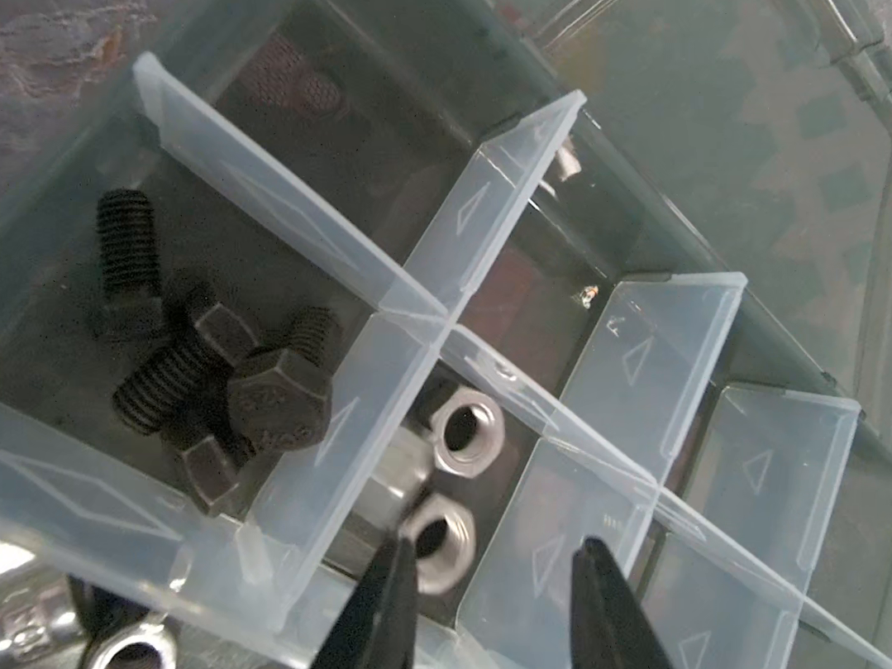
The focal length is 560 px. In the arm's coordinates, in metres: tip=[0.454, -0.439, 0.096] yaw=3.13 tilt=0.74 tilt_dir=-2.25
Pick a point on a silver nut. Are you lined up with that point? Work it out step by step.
Silver nut: at (442, 534)
Going straight down, the gripper lands at: (484, 578)
Gap right in the picture ≈ 0.028 m (measured in the arm's xy plane; from this camera angle, the point appears left of the landing spot)
Gap up in the picture ≈ -0.022 m (measured in the arm's xy plane; from this camera angle, the point appears above the landing spot)
Picture right, in the arm's axes = (cos(yaw), sin(yaw)) = (cos(3.13), sin(3.13)) = (-1.000, 0.012)
Picture up, in the arm's axes = (-sin(yaw), cos(yaw)) = (-0.012, -1.000)
Move = gap right · picture right + gap up · picture up = 0.028 · (-1.000, 0.012) + (-0.022) · (-0.012, -1.000) = (-0.028, 0.022) m
Goal = tip + move = (0.454, -0.439) + (-0.028, 0.022) = (0.426, -0.417) m
Length of the move = √((-0.028)² + 0.022²) = 0.036 m
Lined up (within 0.02 m)? 0.036 ≥ 0.02, so no
